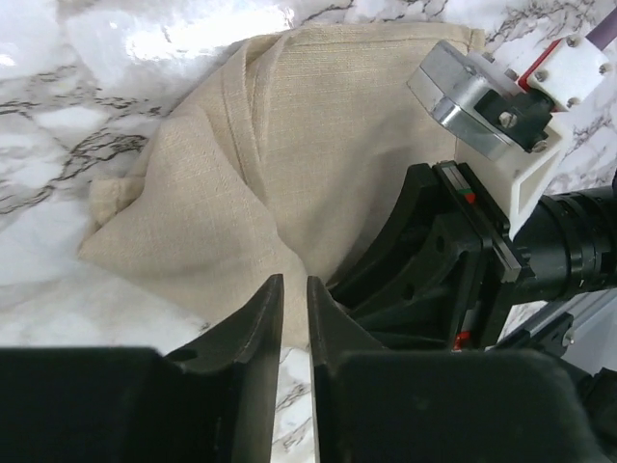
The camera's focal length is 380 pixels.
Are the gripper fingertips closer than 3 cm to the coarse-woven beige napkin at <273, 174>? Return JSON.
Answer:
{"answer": false}
